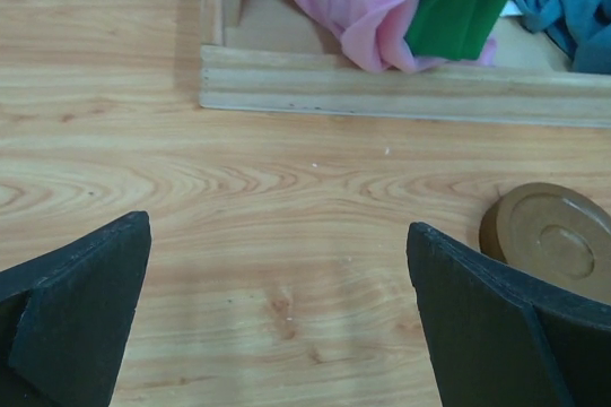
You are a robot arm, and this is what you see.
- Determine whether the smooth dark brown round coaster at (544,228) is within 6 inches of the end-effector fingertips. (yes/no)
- no
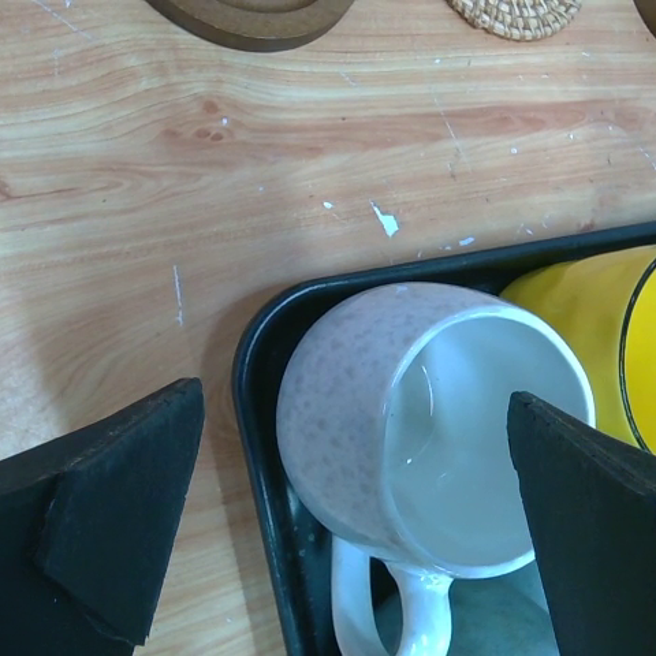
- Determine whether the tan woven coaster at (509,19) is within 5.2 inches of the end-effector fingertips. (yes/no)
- no
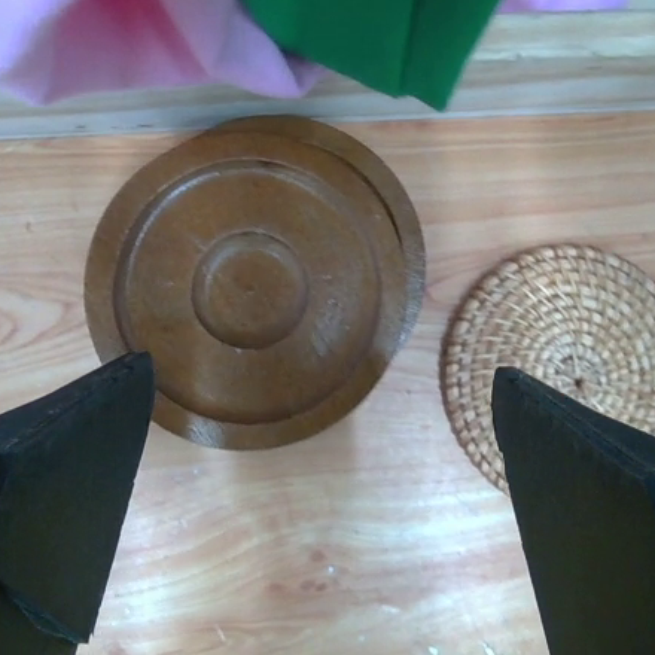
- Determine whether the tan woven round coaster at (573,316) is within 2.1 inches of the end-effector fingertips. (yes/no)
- no
